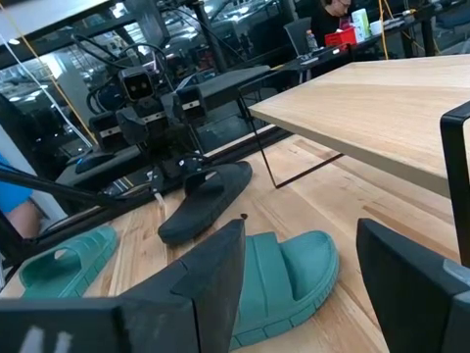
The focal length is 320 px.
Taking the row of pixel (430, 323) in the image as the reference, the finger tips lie above it.
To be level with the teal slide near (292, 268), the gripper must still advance 17.0 cm.
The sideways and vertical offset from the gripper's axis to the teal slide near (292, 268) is 0.7 cm right and 14.1 cm down.
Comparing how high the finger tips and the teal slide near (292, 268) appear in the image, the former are higher.
